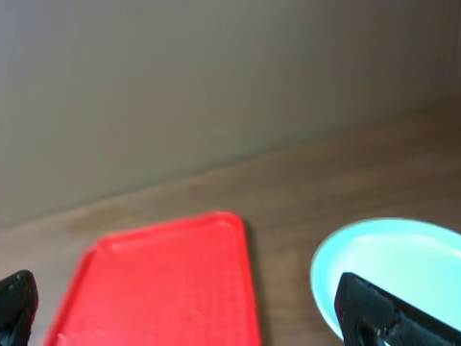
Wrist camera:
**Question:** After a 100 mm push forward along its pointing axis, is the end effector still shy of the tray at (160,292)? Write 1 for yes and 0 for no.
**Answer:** 1

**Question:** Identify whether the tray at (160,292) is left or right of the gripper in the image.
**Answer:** The lateral correction needed for the tray at (160,292) is to the left.

